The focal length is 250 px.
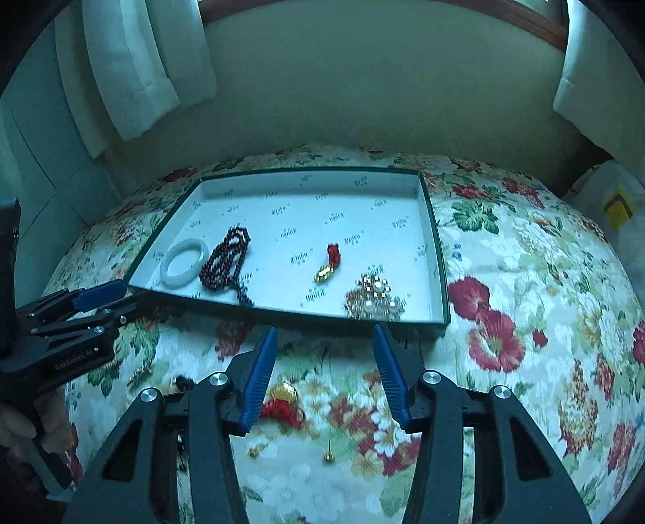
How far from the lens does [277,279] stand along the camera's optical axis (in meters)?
0.24

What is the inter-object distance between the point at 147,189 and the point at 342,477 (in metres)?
0.69

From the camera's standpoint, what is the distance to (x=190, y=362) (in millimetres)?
191

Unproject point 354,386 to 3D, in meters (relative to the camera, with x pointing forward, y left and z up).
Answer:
(0.170, -0.022, -0.087)

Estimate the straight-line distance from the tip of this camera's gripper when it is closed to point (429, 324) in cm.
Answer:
7.6

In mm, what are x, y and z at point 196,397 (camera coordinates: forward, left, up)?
(63, 41, -40)

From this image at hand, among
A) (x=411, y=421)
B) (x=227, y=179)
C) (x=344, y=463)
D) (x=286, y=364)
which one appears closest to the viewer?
(x=411, y=421)

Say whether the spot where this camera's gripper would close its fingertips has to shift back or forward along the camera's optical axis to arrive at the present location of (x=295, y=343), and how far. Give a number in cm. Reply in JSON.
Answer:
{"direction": "forward", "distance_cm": 6.8}

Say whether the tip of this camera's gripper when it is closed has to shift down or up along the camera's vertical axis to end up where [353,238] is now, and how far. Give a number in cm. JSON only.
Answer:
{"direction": "up", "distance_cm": 7.0}

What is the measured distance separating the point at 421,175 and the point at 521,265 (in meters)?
0.16

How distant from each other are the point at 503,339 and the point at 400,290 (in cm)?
11.0

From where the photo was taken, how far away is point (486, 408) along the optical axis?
0.200ft

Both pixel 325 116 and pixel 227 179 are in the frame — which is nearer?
pixel 227 179

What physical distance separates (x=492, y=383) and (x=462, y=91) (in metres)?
0.53

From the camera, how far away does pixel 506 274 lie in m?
0.21

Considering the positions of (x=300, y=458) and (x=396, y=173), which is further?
(x=396, y=173)

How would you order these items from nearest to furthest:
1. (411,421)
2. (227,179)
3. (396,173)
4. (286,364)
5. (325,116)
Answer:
(411,421) → (286,364) → (396,173) → (227,179) → (325,116)

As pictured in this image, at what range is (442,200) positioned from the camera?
0.993 feet

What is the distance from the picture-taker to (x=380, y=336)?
0.350 feet

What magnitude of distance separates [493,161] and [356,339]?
1.823 ft

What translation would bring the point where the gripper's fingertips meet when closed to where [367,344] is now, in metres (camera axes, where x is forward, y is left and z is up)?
(0.061, -0.032, -0.023)

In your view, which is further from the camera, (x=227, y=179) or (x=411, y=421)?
(x=227, y=179)

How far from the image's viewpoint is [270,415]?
0.509ft

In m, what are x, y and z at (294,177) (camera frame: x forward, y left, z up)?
(0.322, 0.042, 0.128)

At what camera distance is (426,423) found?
0.06m

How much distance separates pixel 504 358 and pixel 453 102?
1.632 feet

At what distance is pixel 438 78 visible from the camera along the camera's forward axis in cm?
34.9
